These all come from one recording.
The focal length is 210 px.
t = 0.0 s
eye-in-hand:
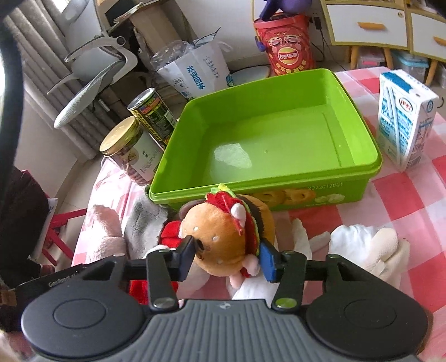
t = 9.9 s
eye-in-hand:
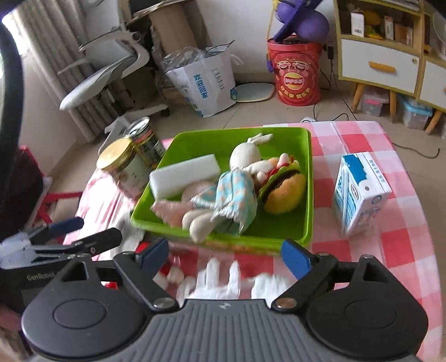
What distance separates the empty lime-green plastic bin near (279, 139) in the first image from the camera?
29.2 cm
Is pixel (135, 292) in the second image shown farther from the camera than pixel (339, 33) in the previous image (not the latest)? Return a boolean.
False
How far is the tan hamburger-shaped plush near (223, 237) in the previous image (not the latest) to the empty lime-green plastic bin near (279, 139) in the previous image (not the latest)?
21.1 cm
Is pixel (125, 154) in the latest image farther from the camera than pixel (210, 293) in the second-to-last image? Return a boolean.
True
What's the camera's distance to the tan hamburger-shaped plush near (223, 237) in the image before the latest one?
12.9 cm
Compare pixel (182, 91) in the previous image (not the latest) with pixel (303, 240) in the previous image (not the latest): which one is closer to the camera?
Pixel (303, 240) in the previous image (not the latest)
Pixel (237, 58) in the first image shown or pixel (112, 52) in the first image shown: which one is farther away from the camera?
Pixel (237, 58) in the first image shown
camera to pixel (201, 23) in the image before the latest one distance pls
96.4 cm
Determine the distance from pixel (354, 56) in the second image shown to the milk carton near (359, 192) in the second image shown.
79.6 cm
